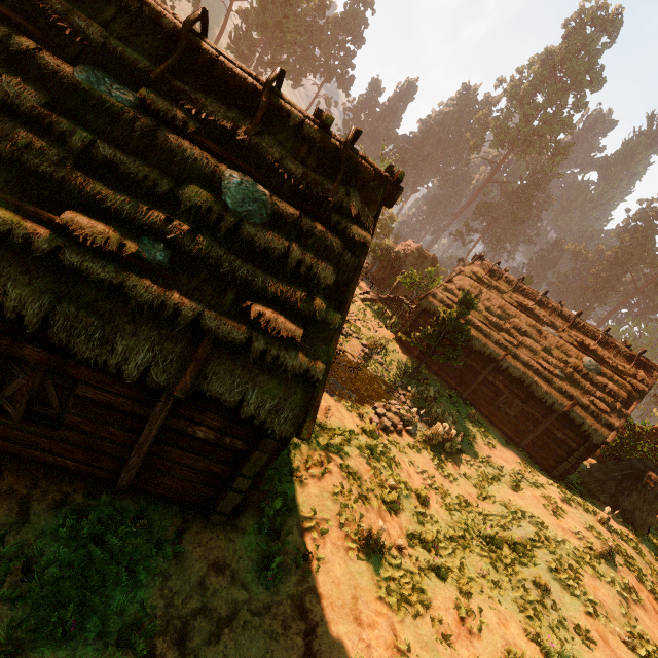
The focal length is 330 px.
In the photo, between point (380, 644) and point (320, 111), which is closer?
point (380, 644)

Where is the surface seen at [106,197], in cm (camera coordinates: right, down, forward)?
(-340, -200, 502)

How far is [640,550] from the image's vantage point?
13453mm

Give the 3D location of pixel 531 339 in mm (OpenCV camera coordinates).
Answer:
(12224, 653, 19906)

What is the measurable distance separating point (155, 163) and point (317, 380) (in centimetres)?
467

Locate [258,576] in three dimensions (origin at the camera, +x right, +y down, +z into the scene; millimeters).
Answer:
(-1391, 4885, 6500)

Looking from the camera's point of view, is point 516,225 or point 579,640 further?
point 516,225

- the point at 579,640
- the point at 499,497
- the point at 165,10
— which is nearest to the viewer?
the point at 165,10

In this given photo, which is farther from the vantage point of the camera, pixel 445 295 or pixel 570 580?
pixel 445 295

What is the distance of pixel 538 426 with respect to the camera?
18453 mm

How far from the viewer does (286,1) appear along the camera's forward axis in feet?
160

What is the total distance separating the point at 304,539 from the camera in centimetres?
762

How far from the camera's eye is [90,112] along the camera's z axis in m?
5.31

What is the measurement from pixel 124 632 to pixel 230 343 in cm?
445

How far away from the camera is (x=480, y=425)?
1883 centimetres

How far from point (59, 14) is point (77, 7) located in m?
0.37

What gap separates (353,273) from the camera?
23.1ft

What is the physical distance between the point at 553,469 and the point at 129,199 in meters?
22.1

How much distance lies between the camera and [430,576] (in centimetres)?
821

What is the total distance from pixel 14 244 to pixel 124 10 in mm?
4909

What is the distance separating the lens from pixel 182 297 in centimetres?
515

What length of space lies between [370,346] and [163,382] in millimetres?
16482

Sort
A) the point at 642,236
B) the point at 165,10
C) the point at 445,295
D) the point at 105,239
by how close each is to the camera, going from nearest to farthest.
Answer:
the point at 105,239
the point at 165,10
the point at 445,295
the point at 642,236
